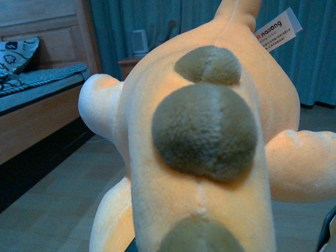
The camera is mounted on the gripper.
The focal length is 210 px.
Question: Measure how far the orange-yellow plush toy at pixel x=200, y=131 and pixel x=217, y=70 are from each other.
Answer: About 22 millimeters.

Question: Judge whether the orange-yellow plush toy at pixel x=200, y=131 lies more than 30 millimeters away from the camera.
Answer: Yep.

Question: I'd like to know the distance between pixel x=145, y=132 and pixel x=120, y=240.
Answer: About 64 millimeters.

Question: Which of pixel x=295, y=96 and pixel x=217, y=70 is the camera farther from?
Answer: Pixel x=295, y=96.

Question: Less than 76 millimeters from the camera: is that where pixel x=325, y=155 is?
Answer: Nope.

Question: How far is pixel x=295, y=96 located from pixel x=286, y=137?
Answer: About 36 millimeters.

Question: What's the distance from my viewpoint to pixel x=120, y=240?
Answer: About 96 millimeters.

